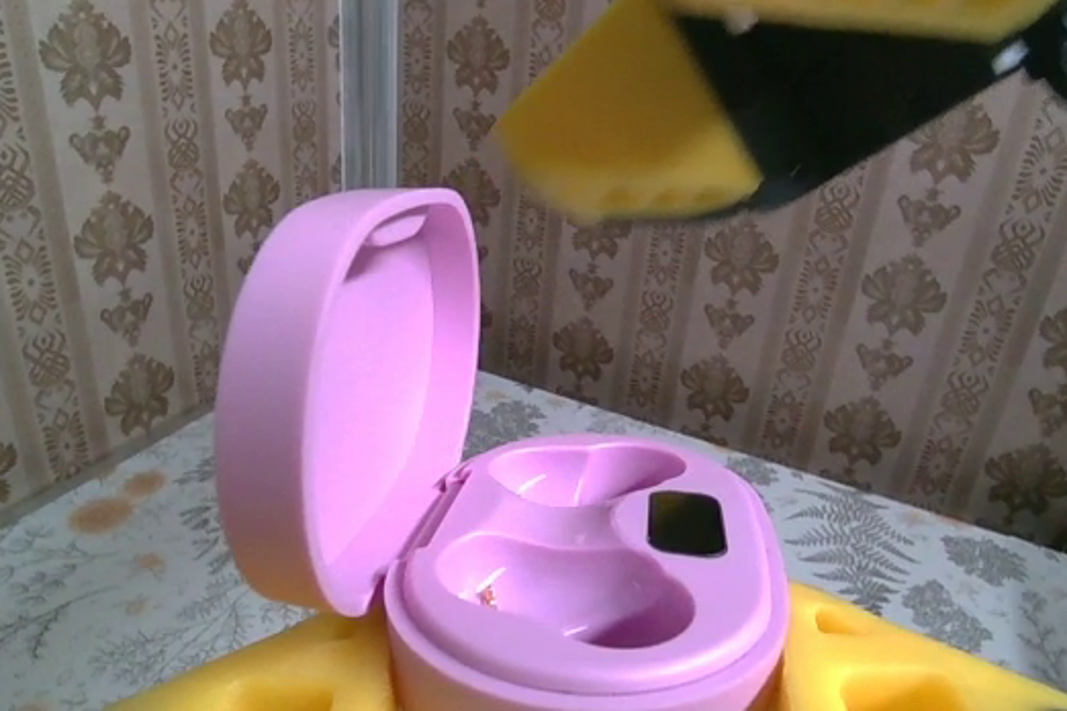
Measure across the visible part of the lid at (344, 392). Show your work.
Actual span ≈ 4.3 cm
Edge pixels: (314, 605), (374, 190)
Span in the image = √((374 - 314)² + (605 - 190)²) = 419 px
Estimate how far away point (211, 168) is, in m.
0.674
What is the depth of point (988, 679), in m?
0.072
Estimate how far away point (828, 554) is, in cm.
60.0
